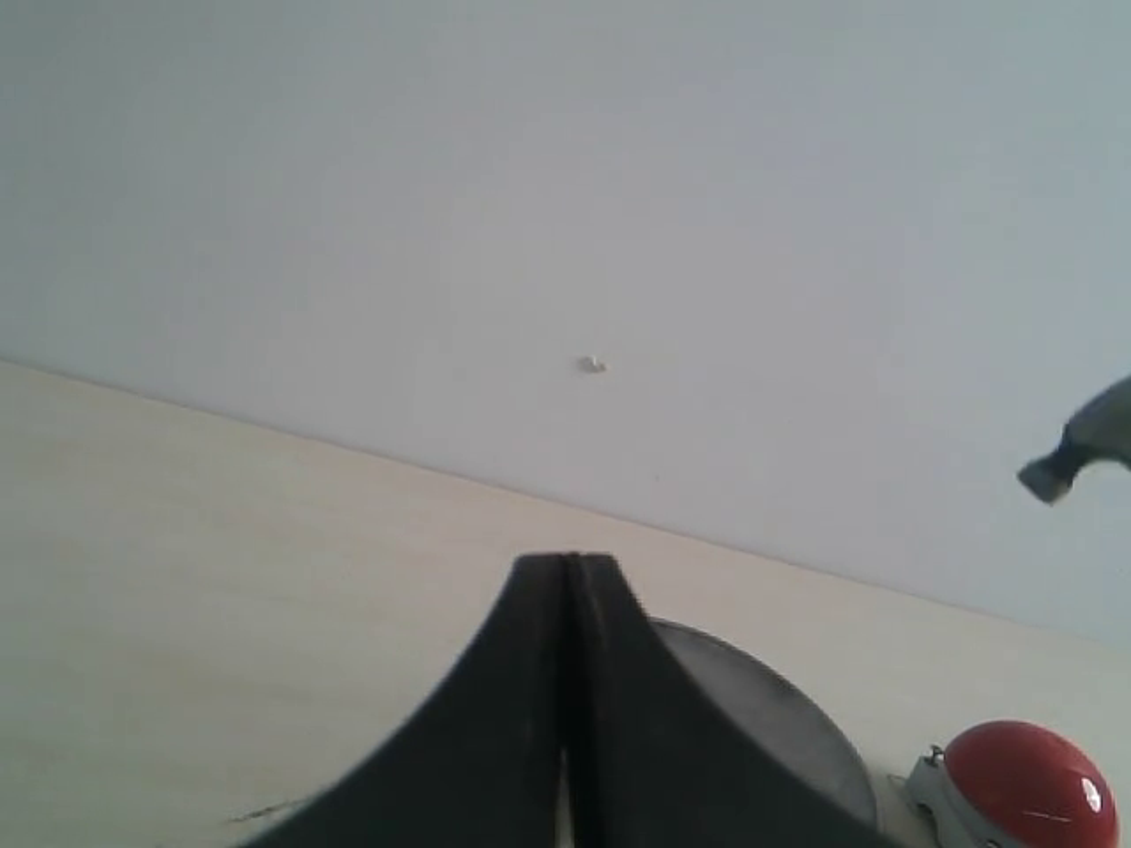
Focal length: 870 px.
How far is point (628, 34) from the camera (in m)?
0.589
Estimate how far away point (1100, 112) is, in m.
0.633
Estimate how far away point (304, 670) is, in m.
0.448
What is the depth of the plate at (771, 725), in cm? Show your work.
Actual size: about 16.3 cm
Edge pixels: (659, 618), (875, 798)
Apparent size = sqrt((875 - 659)^2 + (798 - 618)^2) = 281 px
Depth = focal length * actual size / apparent size = 870 * 16.3 / 281 = 50.5 cm
